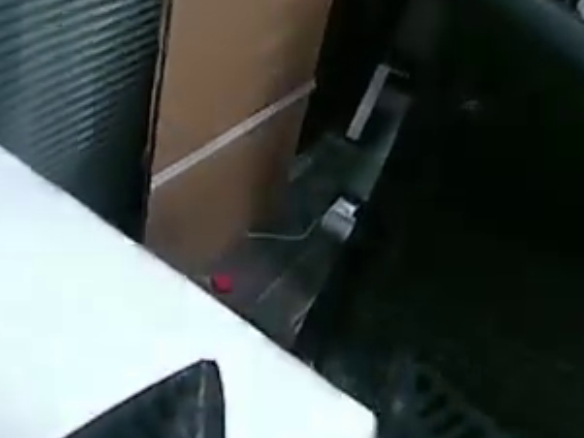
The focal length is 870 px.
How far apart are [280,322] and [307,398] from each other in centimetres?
105.2

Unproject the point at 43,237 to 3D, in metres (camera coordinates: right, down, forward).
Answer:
(-0.145, 0.011, 0.506)

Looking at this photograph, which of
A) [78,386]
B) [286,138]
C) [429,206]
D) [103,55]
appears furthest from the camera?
[286,138]

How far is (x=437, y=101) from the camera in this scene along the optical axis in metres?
0.566

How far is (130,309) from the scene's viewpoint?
1.593 ft

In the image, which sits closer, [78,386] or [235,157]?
[78,386]

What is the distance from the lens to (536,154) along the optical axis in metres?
0.533

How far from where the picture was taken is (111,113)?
1295 mm

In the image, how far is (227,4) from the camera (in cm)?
124.8

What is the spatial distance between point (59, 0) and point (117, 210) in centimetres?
42.0

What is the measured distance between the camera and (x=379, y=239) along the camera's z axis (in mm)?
689

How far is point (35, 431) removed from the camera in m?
0.411

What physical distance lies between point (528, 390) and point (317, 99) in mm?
1291

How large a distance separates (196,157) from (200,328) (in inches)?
36.45

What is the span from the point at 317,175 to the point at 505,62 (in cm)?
138.0

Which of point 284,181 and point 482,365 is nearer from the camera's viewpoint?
point 482,365

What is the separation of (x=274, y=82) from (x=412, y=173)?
936 mm

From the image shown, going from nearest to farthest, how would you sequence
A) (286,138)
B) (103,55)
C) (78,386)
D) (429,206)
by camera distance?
(78,386)
(429,206)
(103,55)
(286,138)

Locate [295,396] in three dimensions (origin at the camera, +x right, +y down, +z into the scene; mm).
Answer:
(2, 97, 476)

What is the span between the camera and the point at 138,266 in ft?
1.681

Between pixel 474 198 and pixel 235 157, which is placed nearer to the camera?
pixel 474 198

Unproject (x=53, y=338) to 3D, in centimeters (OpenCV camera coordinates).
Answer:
(-12.5, 6.3, 45.5)

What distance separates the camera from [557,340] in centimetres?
65.0
